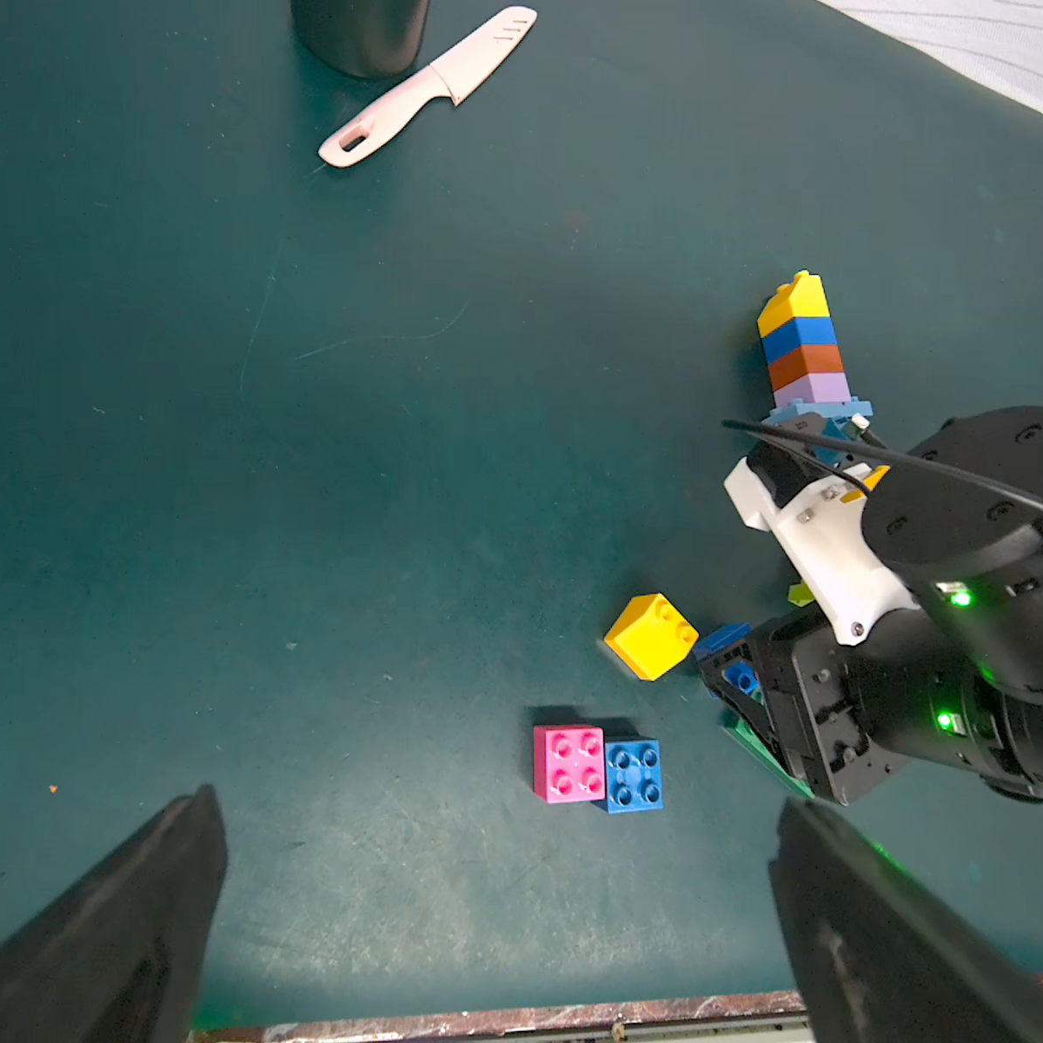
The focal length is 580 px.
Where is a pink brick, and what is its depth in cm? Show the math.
Location: (570, 773)
Opposite edges: (535, 765), (603, 763)
Apparent size = √((603 − 535)² + (765 − 763)²) = 68 px
Real size ≈ 3.6 cm
Depth = focal length × real size / apparent size = 580 × 3.6 / 68 = 30.7 cm
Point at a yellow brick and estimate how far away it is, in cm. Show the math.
Location: (651, 639)
Opposite edges: (624, 610), (677, 662)
Apparent size = √((677 − 624)² + (662 − 610)²) = 74 px
Real size ≈ 3.8 cm
Depth = focal length × real size / apparent size = 580 × 3.8 / 74 = 29.8 cm
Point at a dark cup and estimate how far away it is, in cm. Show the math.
Location: (362, 37)
Opposite edges: (300, 39), (421, 39)
Apparent size = 421 − 300 = 121 px
Real size ≈ 7.0 cm
Depth = focal length × real size / apparent size = 580 × 7.0 / 121 = 33.6 cm
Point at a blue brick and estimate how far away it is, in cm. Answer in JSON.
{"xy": [634, 754], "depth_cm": 31.0}
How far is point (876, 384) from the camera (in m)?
0.428
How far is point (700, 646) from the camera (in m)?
0.338
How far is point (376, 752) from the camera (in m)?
0.283
